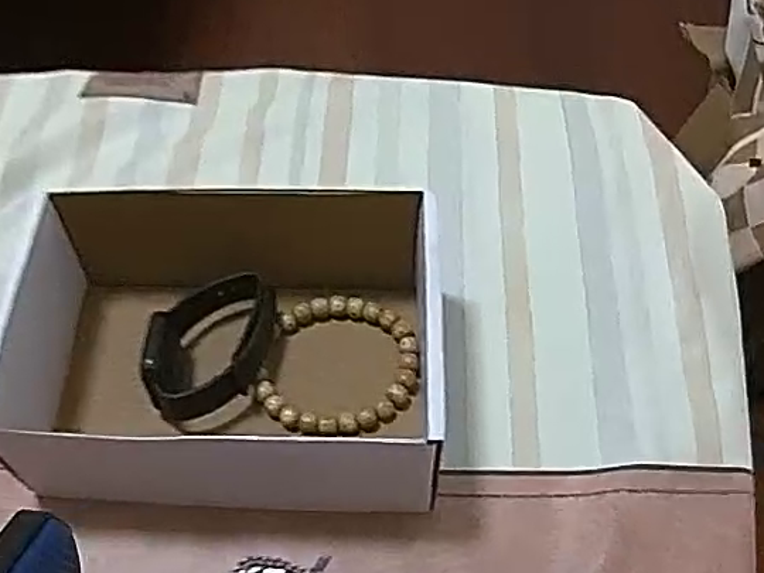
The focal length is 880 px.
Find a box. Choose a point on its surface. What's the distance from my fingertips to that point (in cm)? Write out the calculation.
Where the fingertips would meet: pixel (439, 512), depth ~ 12.9 cm
Box: pixel (112, 239), depth ~ 38.9 cm
Ahead = object depth - fingertip depth = 38.9 - 12.9 = 26.0 cm
Right of the fingertips ~ -15.0 cm
Down from the fingertips ~ -5.2 cm
Straight-line distance = sqrt(ahead**2 + right**2 + down**2) = sqrt(26.0**2 + (-15.0)**2 + (-5.2)**2) = 30.5 cm
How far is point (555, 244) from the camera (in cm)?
44.3
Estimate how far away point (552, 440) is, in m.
0.379
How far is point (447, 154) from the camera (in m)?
0.478
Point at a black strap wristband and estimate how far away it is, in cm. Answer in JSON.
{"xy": [167, 368], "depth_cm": 36.9}
